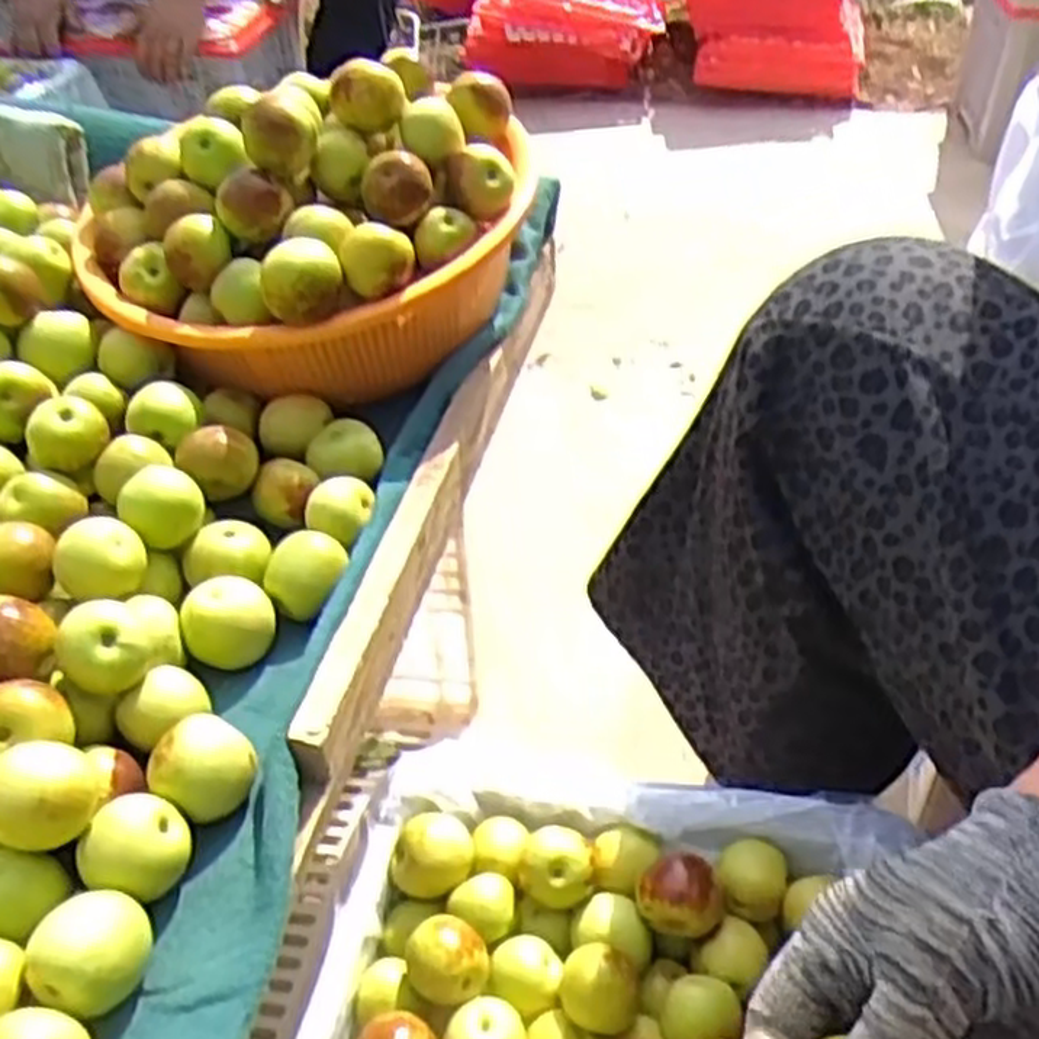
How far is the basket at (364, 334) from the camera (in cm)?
58.3
